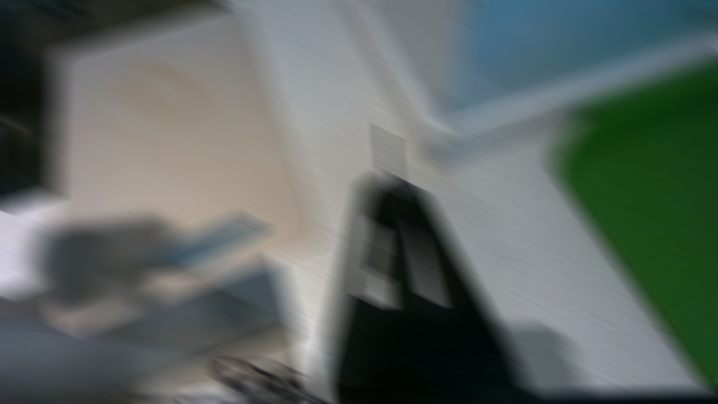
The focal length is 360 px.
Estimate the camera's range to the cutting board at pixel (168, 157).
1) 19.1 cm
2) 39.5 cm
2)

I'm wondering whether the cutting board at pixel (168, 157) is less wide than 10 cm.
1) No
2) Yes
1)

